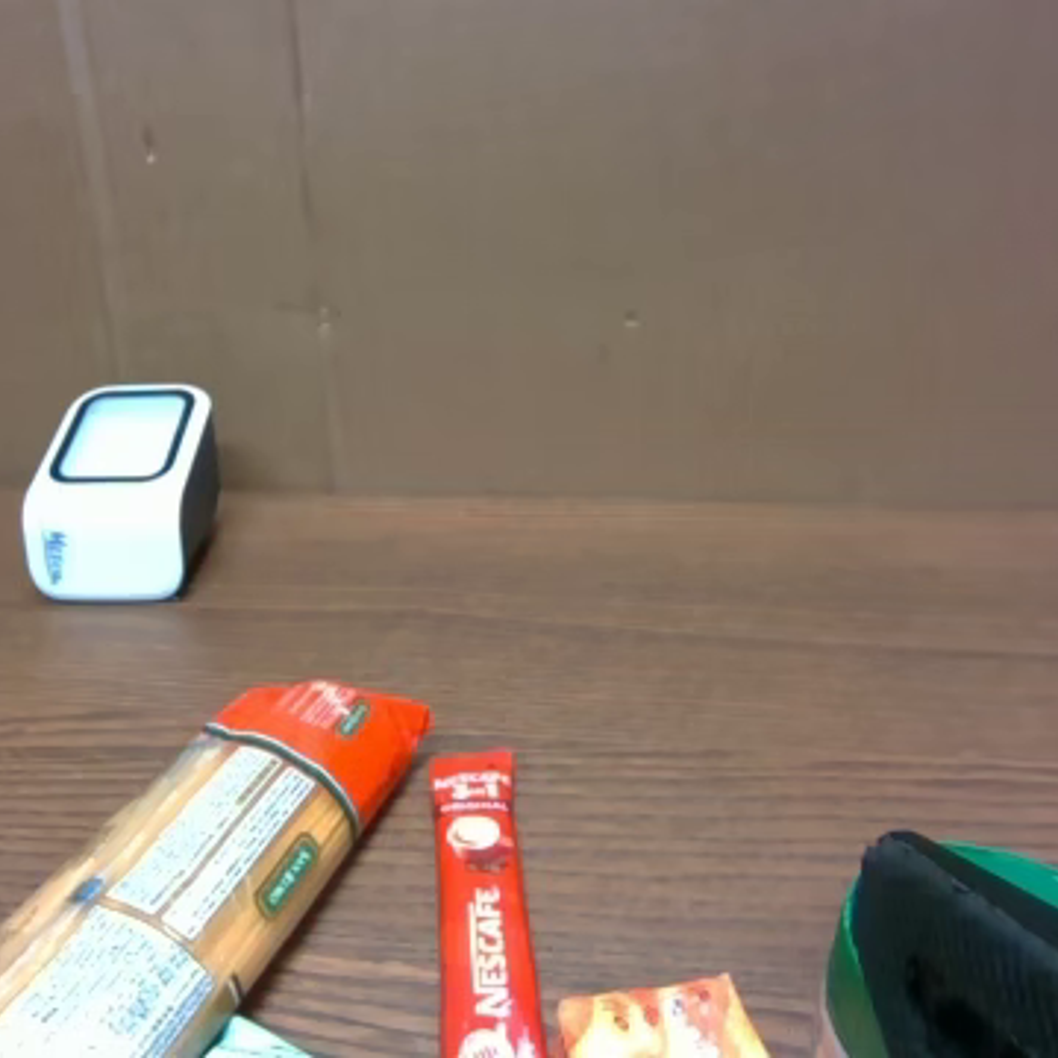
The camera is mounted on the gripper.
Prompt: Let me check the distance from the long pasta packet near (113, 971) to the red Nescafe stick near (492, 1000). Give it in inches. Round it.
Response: roughly 4 in

